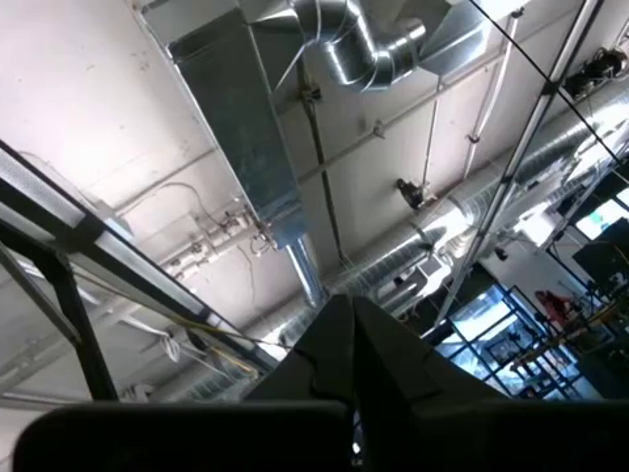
Is the surface at [211, 198] or the surface at [153, 357] the nearer one? surface at [211, 198]
What is the depth value of the surface at [105, 79], in metres? Round it. Number only. 2.1
what is distance of the surface at [191, 382] to the camera
[metres] Round it. Number only. 4.7
